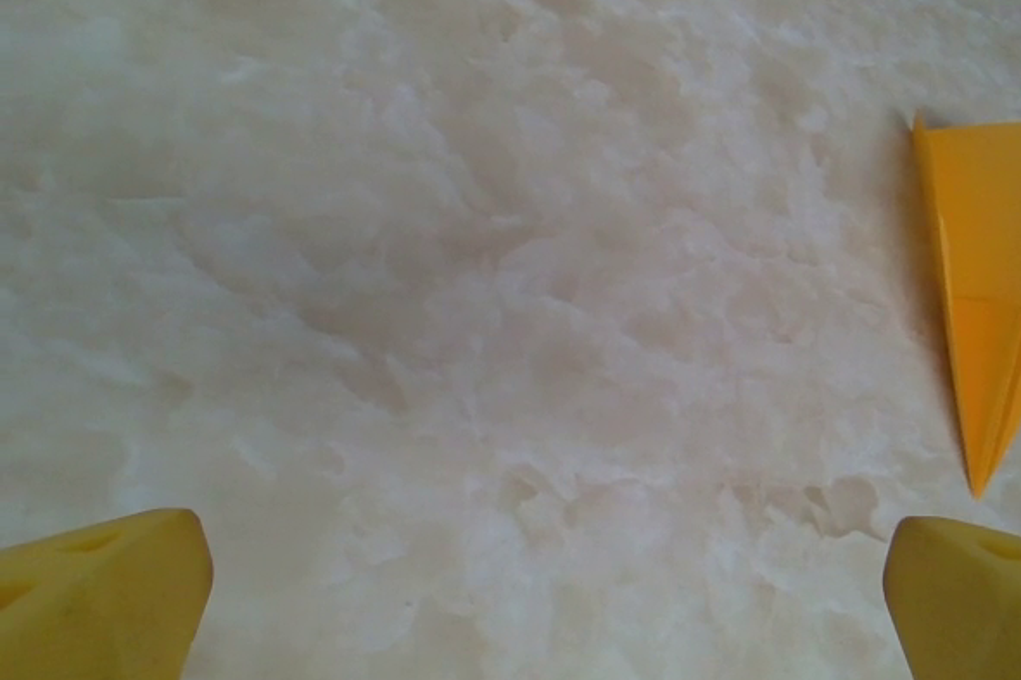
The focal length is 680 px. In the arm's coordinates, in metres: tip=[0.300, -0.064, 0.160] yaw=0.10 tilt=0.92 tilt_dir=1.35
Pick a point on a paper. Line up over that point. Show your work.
Paper: pixel (1002, 287)
Spot straight below the gripper: (372, 568)
Error right in the picture ~ 0.284 m
Error up in the picture ~ 0.130 m
Picture right, in the arm's axes = (cos(yaw), sin(yaw)) = (cos(0.10), sin(0.10)) = (0.995, 0.100)
Picture up, in the arm's axes = (-sin(yaw), cos(yaw)) = (-0.100, 0.995)
Move = error right * picture right + error up * picture up = 0.284 * (0.995, 0.100) + 0.130 * (-0.100, 0.995) = (0.270, 0.158) m
Target = tip + move = (0.300, -0.064) + (0.270, 0.158) = (0.570, 0.094) m
Length of the move = sqrt(0.270**2 + 0.158**2) = 0.313 m
Lined up already (within 0.02 m)? 0.313 >= 0.02, so no
